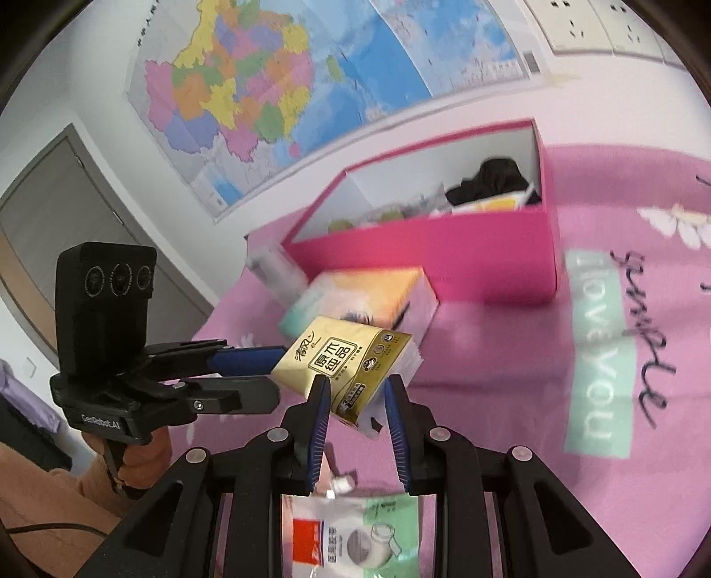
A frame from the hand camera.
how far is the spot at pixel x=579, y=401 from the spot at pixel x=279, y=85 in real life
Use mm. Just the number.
544
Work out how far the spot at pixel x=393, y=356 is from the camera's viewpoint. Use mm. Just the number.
126
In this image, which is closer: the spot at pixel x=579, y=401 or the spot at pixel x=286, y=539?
spot at pixel x=579, y=401
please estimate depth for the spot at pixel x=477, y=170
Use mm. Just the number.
275
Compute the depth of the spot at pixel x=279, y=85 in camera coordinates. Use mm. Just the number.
321
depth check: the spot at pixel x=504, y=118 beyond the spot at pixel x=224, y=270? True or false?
False.
